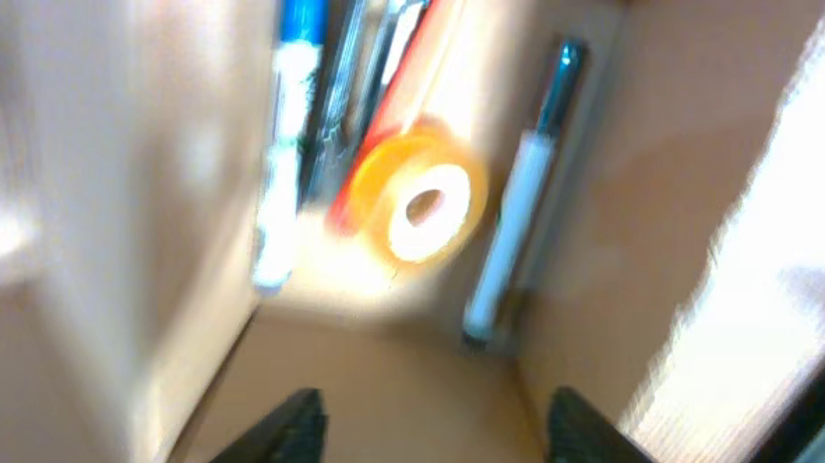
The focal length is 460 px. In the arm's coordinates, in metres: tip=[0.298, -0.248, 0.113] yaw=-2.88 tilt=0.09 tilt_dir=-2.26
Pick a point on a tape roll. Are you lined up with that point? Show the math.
Tape roll: pixel (418, 190)
Going straight down, the gripper lands at: (409, 237)
Offset right in the picture ≈ 0.004 m
Offset up in the picture ≈ 0.020 m
Picture right, in the arm's axes = (cos(yaw), sin(yaw)) = (cos(-2.88), sin(-2.88)) = (-0.966, -0.259)
Picture up, in the arm's axes = (-sin(yaw), cos(yaw)) = (0.259, -0.966)
Move = offset right × picture right + offset up × picture up = 0.004 × (-0.966, -0.259) + 0.020 × (0.259, -0.966) = (0.001, -0.020) m
Target = tip + move = (0.298, -0.248) + (0.001, -0.020) = (0.299, -0.268) m
Distance to move = √(0.001² + (-0.020)²) = 0.02002 m
Lined up (within 0.02 m)? 0.02002 ≥ 0.02, so no
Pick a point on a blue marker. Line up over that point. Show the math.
Blue marker: pixel (303, 25)
Going straight down, the gripper lands at: (409, 237)
Offset right in the picture ≈ -0.037 m
Offset up in the picture ≈ 0.079 m
Picture right, in the arm's axes = (cos(yaw), sin(yaw)) = (cos(-2.88), sin(-2.88)) = (-0.966, -0.259)
Picture up, in the arm's axes = (-sin(yaw), cos(yaw)) = (0.259, -0.966)
Move = offset right × picture right + offset up × picture up = -0.037 × (-0.966, -0.259) + 0.079 × (0.259, -0.966) = (0.056, -0.067) m
Target = tip + move = (0.298, -0.248) + (0.056, -0.067) = (0.354, -0.315) m
Distance to move = √(0.056² + (-0.067)²) = 0.087 m
Lined up before moving (within 0.02 m)? 0.087 ≥ 0.02, so no
